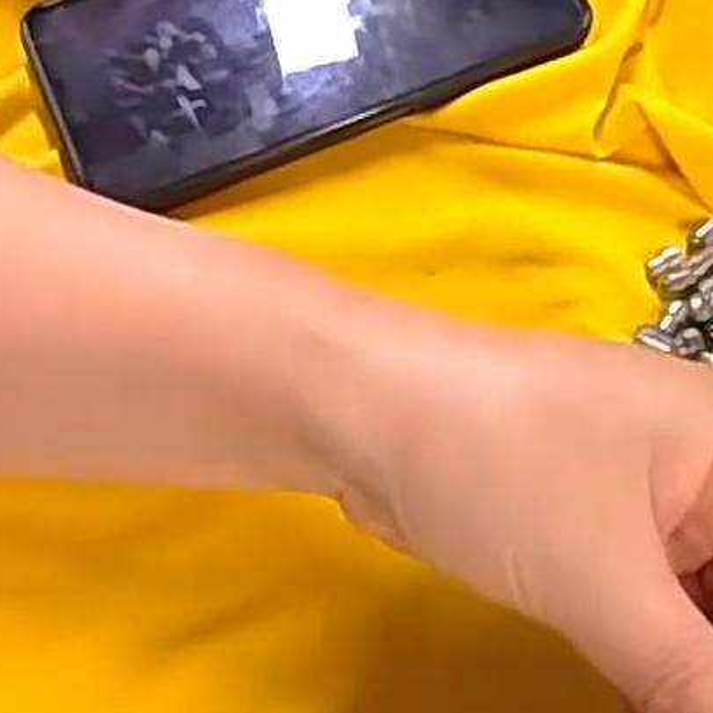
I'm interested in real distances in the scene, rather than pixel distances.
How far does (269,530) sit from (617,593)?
106 millimetres

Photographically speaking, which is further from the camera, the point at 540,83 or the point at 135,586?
the point at 540,83

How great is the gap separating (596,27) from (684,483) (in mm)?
175

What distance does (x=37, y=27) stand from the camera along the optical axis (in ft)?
1.08

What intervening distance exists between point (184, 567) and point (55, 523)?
3.6 cm

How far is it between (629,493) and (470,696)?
9.1 centimetres

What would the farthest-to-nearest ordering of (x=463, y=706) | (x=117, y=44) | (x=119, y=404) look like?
1. (x=117, y=44)
2. (x=463, y=706)
3. (x=119, y=404)

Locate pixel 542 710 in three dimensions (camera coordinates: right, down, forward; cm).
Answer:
(4.4, 8.4, 27.6)

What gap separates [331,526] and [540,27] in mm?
161

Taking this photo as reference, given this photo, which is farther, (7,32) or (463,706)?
(7,32)

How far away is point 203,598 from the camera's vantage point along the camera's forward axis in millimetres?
284

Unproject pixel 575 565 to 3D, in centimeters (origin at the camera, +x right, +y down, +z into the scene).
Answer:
(4.0, 3.8, 20.9)

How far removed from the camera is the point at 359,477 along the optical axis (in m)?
0.23

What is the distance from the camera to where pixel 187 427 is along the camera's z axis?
24.1 centimetres

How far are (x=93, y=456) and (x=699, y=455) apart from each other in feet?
0.43

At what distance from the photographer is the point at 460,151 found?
0.34m

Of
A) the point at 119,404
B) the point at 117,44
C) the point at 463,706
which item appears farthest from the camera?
the point at 117,44

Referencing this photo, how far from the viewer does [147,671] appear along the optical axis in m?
0.28

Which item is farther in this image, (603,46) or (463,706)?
(603,46)

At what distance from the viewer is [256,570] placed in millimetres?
286

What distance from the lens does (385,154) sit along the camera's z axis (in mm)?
336

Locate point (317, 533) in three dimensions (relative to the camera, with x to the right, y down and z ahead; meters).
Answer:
(-0.010, 0.045, 0.289)

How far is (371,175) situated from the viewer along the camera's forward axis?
0.34 metres
